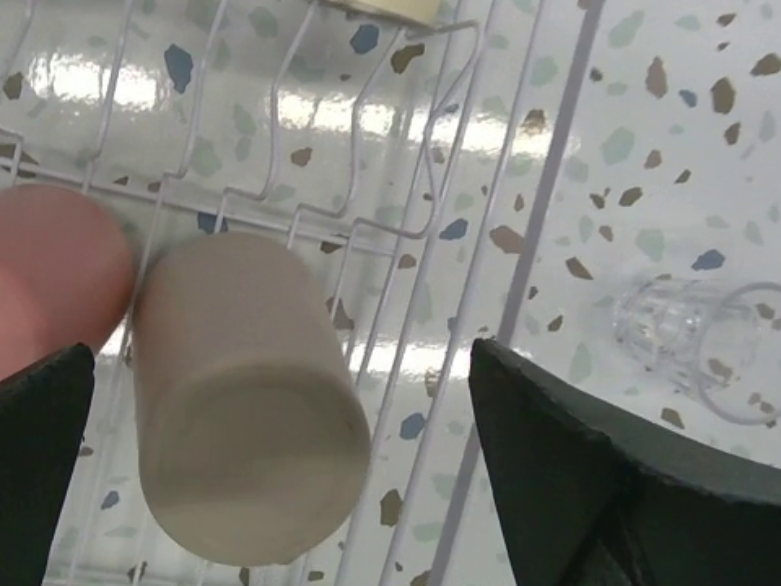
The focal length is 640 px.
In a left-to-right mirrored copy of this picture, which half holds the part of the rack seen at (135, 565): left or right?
right

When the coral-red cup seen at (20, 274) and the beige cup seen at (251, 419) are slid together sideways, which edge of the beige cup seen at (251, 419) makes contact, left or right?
left

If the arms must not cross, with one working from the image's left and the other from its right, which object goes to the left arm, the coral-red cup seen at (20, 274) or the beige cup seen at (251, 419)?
the coral-red cup

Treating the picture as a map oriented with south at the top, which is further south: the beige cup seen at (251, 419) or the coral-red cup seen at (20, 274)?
the coral-red cup

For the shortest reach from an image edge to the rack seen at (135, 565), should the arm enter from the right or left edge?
left

